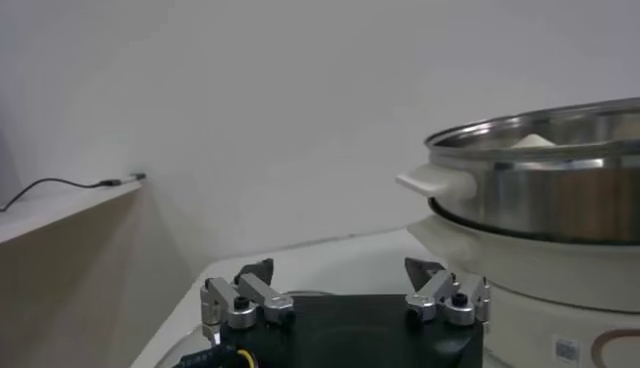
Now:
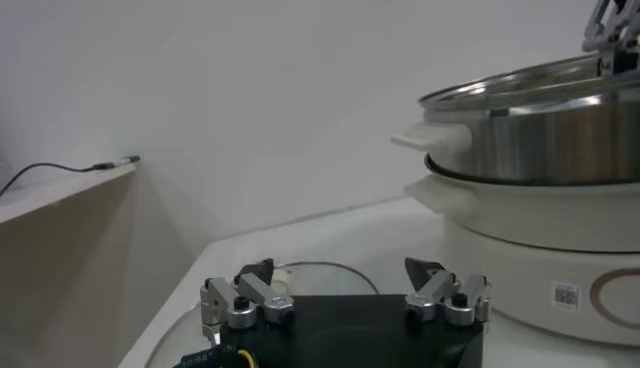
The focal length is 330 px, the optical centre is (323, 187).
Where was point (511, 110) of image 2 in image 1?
[516, 165]
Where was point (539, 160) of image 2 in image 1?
[542, 215]
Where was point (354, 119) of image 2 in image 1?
[359, 148]
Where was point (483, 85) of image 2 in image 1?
[488, 126]
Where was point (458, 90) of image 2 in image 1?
[463, 130]
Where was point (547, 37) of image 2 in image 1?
[551, 78]
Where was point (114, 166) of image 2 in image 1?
[120, 183]
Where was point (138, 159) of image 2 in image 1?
[144, 177]
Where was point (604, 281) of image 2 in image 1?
[605, 340]
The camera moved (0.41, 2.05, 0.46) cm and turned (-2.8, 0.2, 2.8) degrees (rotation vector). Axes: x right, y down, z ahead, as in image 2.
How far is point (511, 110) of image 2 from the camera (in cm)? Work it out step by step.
Same point in image 1: (516, 165)
Lens distortion: small
Corrected for the turn = (516, 165) rotated by (2.8, -0.2, -2.8) degrees = (514, 139)
Parallax in y = 139 − 110 = 29 px
Pixels from centre = 139 − 187 = -48 px
Depth = (focal length × move down − pixels from centre × move ahead) ÷ parallax = (330 × 2.05 − (-48) × 0.46) ÷ 29 = (676.5 − (-22.08)) ÷ 29 = 698.58 ÷ 29 = 24.1 cm
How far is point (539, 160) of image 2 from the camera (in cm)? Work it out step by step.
Same point in image 1: (542, 215)
Lens distortion: small
Corrected for the turn = (542, 215) rotated by (2.8, -0.2, -2.8) degrees = (541, 188)
Parallax in y = 188 − 160 = 28 px
Pixels from centre = 188 − 187 = 1 px
Depth = (focal length × move down − pixels from centre × move ahead) ÷ parallax = (330 × 2.05 − 1 × 0.46) ÷ 28 = (676.5 − 0.46) ÷ 28 = 676.04 ÷ 28 = 24.1 cm
